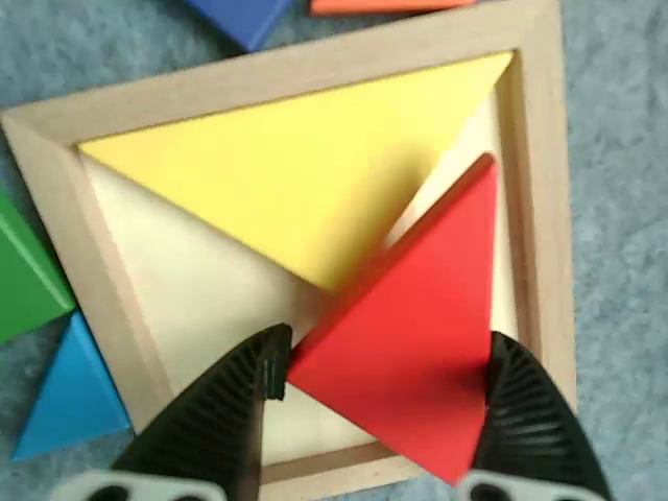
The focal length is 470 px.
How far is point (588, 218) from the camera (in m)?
0.13
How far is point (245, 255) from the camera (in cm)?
12.2
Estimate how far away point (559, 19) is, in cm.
10.6
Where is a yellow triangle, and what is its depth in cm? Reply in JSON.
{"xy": [309, 176], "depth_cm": 11.2}
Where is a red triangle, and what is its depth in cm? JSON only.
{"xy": [395, 360], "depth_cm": 10.6}
